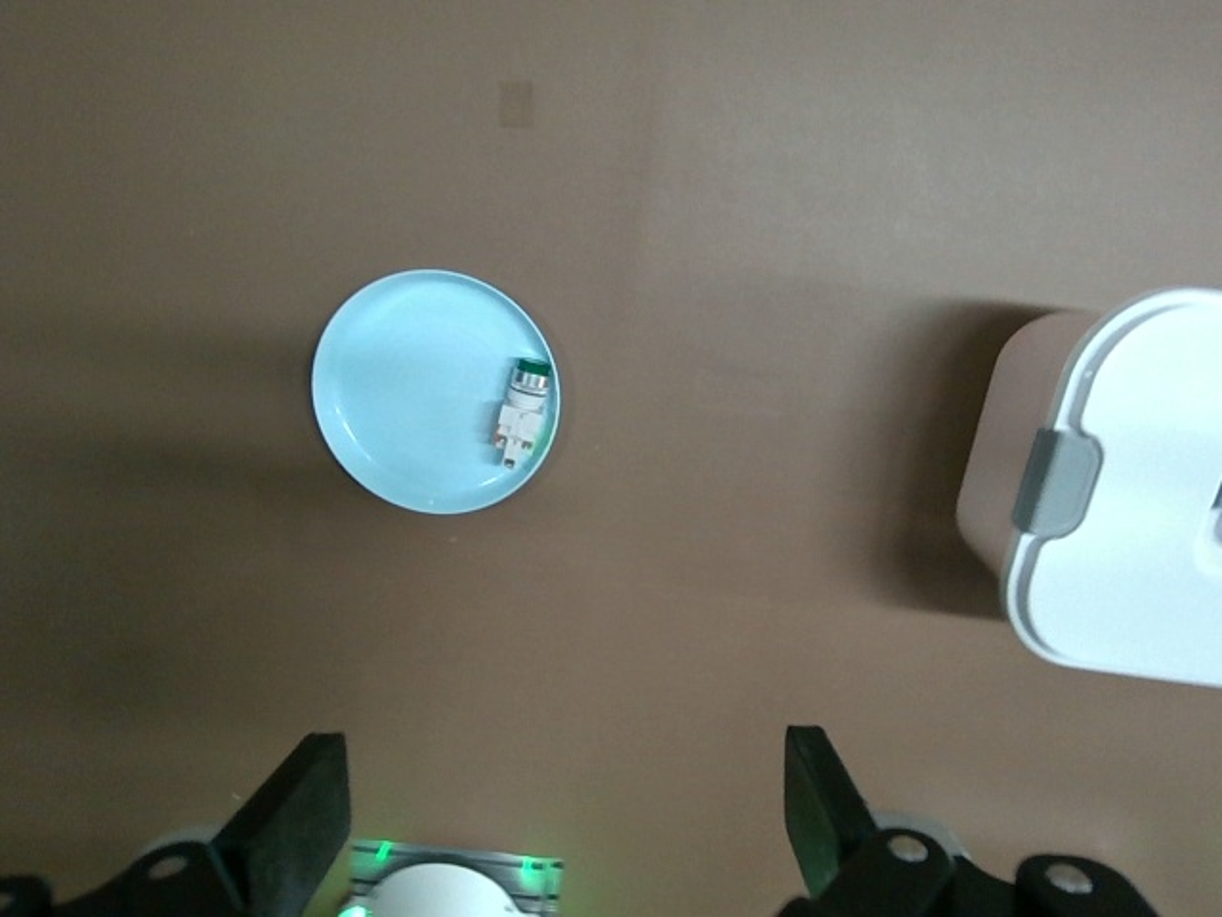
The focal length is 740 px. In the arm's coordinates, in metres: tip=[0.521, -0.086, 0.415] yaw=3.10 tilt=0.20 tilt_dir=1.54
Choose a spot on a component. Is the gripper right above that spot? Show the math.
Component: pixel (520, 407)
Going straight down, the gripper lands at: (602, 389)
Error right in the picture ≈ -0.060 m
Error up in the picture ≈ -0.006 m
Picture right, in the arm's axes = (cos(yaw), sin(yaw)) = (cos(3.10), sin(3.10)) = (-0.999, 0.042)
Picture up, in the arm's axes = (-sin(yaw), cos(yaw)) = (-0.042, -0.999)
Move = error right × picture right + error up × picture up = -0.060 × (-0.999, 0.042) + (-0.006) × (-0.042, -0.999) = (0.060, 0.003) m
Target = tip + move = (0.521, -0.086) + (0.060, 0.003) = (0.581, -0.083) m
Distance to move = √(0.060² + 0.003²) = 0.060 m
Lined up (within 0.02 m)? 0.060 ≥ 0.02, so no
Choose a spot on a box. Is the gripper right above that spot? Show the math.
Box: pixel (1129, 509)
Going straight down, the gripper lands at: (602, 389)
Error right in the picture ≈ 0.317 m
Error up in the picture ≈ -0.050 m
Picture right, in the arm's axes = (cos(yaw), sin(yaw)) = (cos(3.10), sin(3.10)) = (-0.999, 0.042)
Picture up, in the arm's axes = (-sin(yaw), cos(yaw)) = (-0.042, -0.999)
Move = error right × picture right + error up × picture up = 0.317 × (-0.999, 0.042) + (-0.050) × (-0.042, -0.999) = (-0.315, 0.063) m
Target = tip + move = (0.521, -0.086) + (-0.315, 0.063) = (0.206, -0.023) m
Distance to move = √((-0.315)² + 0.063²) = 0.321 m
Lined up (within 0.02 m)? 0.321 ≥ 0.02, so no
